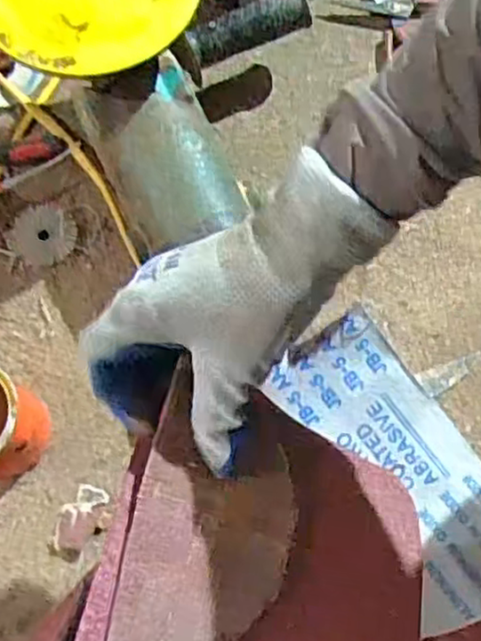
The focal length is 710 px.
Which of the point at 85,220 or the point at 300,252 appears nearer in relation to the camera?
the point at 300,252

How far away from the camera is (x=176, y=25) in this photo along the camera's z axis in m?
0.480

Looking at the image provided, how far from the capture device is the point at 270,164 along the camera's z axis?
23.40 inches

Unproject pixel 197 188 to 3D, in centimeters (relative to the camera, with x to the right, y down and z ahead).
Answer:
(-2.9, -9.1, 49.8)

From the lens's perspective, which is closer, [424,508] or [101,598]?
[101,598]

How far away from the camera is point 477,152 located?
28.6 cm

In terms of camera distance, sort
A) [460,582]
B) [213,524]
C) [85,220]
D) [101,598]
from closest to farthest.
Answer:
1. [101,598]
2. [213,524]
3. [460,582]
4. [85,220]

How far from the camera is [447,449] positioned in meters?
0.441

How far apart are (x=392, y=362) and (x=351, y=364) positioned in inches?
1.01

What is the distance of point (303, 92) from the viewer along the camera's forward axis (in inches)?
24.02

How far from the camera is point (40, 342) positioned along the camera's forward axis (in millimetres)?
554

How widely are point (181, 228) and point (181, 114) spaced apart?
3.50 inches

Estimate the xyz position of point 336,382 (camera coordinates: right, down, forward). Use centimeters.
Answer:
(5.9, 3.8, 43.4)

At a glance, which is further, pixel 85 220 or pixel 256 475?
pixel 85 220

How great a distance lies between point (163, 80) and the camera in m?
0.518

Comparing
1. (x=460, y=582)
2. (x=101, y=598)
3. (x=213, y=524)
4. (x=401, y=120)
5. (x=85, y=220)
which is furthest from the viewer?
(x=85, y=220)

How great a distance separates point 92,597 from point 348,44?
499 mm

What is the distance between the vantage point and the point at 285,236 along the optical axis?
29.6cm

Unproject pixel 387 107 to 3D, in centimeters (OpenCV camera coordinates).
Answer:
(5.8, -8.3, 27.9)

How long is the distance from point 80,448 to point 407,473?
23.7cm

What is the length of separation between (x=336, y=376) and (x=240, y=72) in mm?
315

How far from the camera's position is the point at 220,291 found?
30.9 cm

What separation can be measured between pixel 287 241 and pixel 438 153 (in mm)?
70
